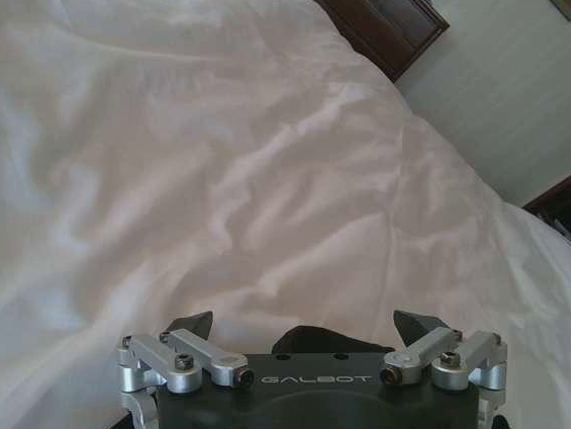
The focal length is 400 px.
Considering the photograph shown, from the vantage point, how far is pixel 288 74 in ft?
2.309

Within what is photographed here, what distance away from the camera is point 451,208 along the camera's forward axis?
2.716ft

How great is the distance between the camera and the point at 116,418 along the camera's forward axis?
0.191m

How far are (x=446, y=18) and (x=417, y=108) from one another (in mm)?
637

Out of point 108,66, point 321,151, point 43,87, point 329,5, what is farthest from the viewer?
point 329,5

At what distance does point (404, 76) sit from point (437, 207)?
260.4 cm

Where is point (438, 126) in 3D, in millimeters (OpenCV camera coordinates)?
(1200, -688, 3170)

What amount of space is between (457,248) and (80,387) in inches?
25.53

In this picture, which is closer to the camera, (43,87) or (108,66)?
(43,87)

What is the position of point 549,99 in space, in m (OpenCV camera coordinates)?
(1.909, -0.830, 2.915)

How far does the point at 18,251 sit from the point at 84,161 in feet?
0.290

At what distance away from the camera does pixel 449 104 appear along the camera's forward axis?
3.094m

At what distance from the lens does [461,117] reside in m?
3.118

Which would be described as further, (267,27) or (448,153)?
(448,153)

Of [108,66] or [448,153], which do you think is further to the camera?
[448,153]

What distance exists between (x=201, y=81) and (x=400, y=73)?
8.098 feet

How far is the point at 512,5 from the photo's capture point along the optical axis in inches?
106.95

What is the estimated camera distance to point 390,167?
0.714 m

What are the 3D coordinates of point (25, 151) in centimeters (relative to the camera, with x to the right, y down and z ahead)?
(-16.4, -4.0, 25.1)

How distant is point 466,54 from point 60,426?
3.322 metres

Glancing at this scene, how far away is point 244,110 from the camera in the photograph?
49.5 cm

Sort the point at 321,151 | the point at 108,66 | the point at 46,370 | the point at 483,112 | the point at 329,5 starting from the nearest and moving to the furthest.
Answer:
the point at 46,370, the point at 108,66, the point at 321,151, the point at 329,5, the point at 483,112

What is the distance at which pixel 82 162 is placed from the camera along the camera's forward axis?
0.922 ft
